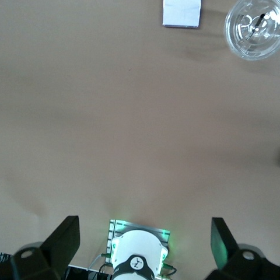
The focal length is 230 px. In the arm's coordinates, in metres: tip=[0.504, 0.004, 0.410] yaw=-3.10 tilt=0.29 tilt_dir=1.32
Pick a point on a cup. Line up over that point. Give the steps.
Cup: pixel (258, 27)
Where the gripper would land: (170, 99)
Gap right in the picture ≈ 0.141 m
Gap up in the picture ≈ 0.146 m
Picture right, in the arm's axes = (cos(yaw), sin(yaw)) = (cos(-3.10), sin(-3.10)) = (-0.999, -0.042)
Picture up, in the arm's axes = (-sin(yaw), cos(yaw)) = (0.042, -0.999)
Move = gap right × picture right + gap up × picture up = 0.141 × (-0.999, -0.042) + 0.146 × (0.042, -0.999) = (-0.135, -0.152) m
Goal = tip + move = (0.504, 0.004) + (-0.135, -0.152) = (0.369, -0.148) m
Distance to move = √((-0.135)² + (-0.152)²) = 0.203 m
Lined up to begin with (within 0.02 m)? 0.203 ≥ 0.02, so no
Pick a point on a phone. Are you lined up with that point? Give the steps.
Phone: pixel (181, 12)
Where the gripper would land: (170, 99)
Gap right in the picture ≈ 0.024 m
Gap up in the picture ≈ 0.184 m
Picture right, in the arm's axes = (cos(yaw), sin(yaw)) = (cos(-3.10), sin(-3.10)) = (-0.999, -0.042)
Picture up, in the arm's axes = (-sin(yaw), cos(yaw)) = (0.042, -0.999)
Move = gap right × picture right + gap up × picture up = 0.024 × (-0.999, -0.042) + 0.184 × (0.042, -0.999) = (-0.016, -0.185) m
Goal = tip + move = (0.504, 0.004) + (-0.016, -0.185) = (0.488, -0.181) m
Distance to move = √((-0.016)² + (-0.185)²) = 0.186 m
Lined up (within 0.02 m)? 0.186 ≥ 0.02, so no
